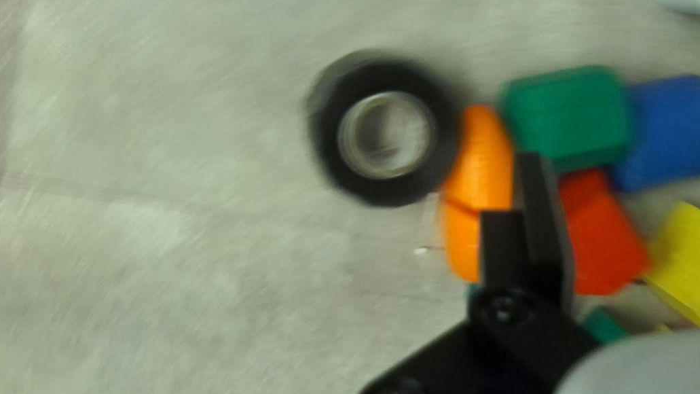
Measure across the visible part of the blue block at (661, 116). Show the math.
Actual span ≈ 4.2 cm
Opposite edges: (655, 80), (672, 180)
Apparent span = sqrt((672 - 655)^2 + (180 - 80)^2) = 101 px
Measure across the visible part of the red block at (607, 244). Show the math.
Actual span ≈ 5.2 cm
Opposite edges: (595, 169), (616, 293)
Apparent span = sqrt((616 - 595)^2 + (293 - 169)^2) = 126 px
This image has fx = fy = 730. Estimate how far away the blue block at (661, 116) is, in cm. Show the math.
Depth = focal length * actual span / apparent span = 730 * 4.2 / 101 = 30.4 cm
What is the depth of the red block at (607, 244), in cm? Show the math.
Depth = focal length * actual span / apparent span = 730 * 5.2 / 126 = 30.1 cm
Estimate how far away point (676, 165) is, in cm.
29.5
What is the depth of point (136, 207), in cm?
27.6
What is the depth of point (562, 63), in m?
0.31
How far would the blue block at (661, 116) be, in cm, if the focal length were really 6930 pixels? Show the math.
Depth = focal length * actual span / apparent span = 6930 * 4.2 / 101 = 288.2 cm
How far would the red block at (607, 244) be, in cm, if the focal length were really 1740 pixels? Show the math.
Depth = focal length * actual span / apparent span = 1740 * 5.2 / 126 = 71.8 cm
